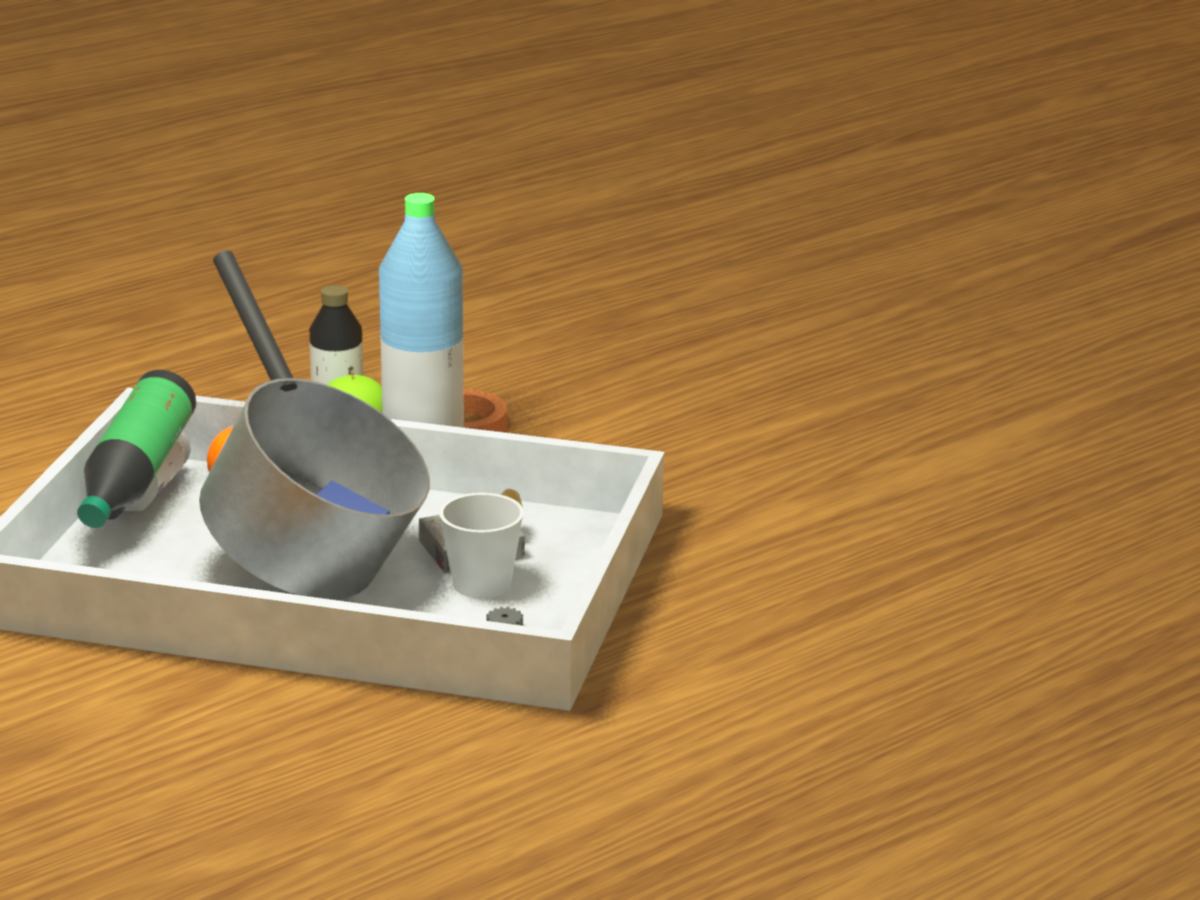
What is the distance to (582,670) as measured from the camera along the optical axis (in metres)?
2.337

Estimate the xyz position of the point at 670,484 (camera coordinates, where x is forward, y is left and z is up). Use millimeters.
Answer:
(2719, -76, -37)

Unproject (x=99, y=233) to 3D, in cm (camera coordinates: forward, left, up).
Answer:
(335.8, 67.1, 29.0)

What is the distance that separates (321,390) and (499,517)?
0.725 feet

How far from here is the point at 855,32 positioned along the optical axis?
425.0 cm

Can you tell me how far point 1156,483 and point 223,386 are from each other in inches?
42.14

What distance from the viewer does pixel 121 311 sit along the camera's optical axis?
3.121m

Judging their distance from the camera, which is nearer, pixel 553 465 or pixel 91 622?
pixel 91 622

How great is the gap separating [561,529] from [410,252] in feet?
1.079

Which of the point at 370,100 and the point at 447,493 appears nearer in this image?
the point at 447,493

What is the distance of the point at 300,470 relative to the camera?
8.455ft

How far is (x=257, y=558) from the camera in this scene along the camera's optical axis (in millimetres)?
2410

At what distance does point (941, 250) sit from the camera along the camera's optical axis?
3353 millimetres

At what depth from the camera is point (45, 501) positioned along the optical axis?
253.4cm

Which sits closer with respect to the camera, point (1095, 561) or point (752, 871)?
point (752, 871)

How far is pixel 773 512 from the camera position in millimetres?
2664

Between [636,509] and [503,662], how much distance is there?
0.913ft
